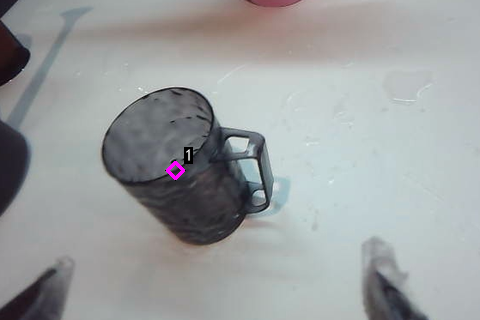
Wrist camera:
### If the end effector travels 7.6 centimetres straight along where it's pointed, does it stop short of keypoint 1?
yes

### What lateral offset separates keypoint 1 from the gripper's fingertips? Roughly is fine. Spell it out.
left four centimetres

